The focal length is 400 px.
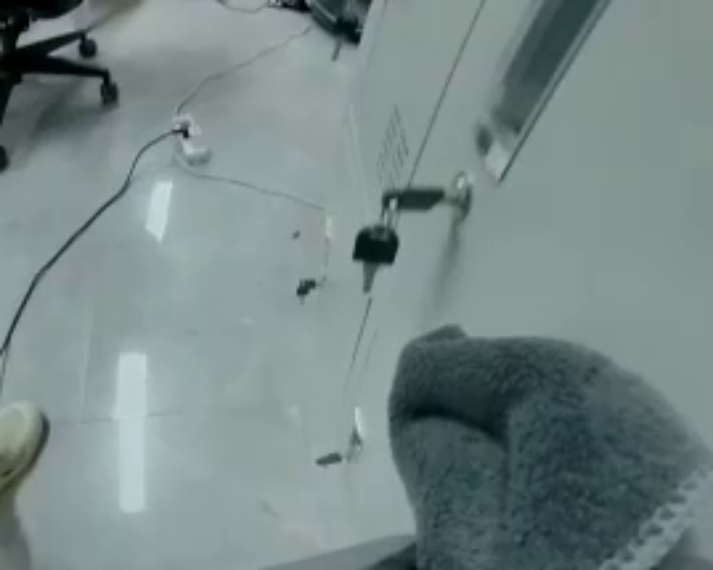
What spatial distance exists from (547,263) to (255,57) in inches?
66.90

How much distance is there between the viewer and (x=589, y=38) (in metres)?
0.096

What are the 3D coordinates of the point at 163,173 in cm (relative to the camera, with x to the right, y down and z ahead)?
(-51.5, -28.9, 109.0)

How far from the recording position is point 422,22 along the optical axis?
0.241 meters

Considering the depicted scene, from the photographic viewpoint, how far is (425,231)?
221mm

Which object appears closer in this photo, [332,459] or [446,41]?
[446,41]

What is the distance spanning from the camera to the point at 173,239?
0.971 meters

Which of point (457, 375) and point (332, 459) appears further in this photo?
point (332, 459)

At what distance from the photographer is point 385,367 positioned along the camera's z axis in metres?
0.306

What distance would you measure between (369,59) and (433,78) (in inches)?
8.29

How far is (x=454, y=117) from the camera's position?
7.34 inches

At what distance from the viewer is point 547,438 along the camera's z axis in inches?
2.77

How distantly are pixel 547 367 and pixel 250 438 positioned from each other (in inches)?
28.97

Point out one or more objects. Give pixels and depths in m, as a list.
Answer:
- cloth [526, 531]: 0.065 m

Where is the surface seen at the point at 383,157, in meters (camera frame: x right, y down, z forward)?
(0.017, -0.099, 0.315)

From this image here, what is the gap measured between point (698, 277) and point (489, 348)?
0.051 meters

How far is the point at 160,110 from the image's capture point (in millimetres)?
1252

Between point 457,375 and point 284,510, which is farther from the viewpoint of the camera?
point 284,510
